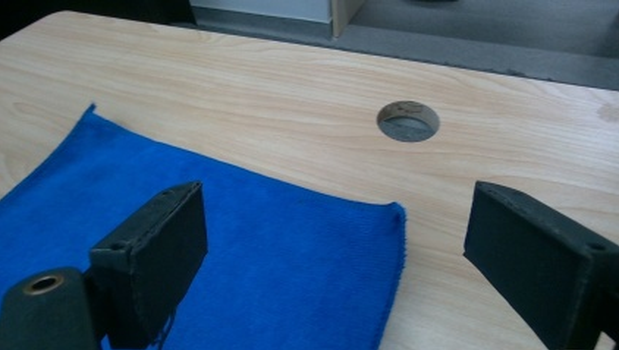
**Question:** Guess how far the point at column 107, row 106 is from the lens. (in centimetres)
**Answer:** 31.5 cm

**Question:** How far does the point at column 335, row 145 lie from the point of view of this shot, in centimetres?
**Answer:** 25.1 cm

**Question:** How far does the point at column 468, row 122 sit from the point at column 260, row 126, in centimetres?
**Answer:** 17.0 cm

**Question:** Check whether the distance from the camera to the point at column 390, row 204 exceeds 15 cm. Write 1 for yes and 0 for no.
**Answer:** 1

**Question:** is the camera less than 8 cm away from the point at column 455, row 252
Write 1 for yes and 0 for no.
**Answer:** 0

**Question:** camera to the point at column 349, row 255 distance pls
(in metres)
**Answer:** 0.188 m

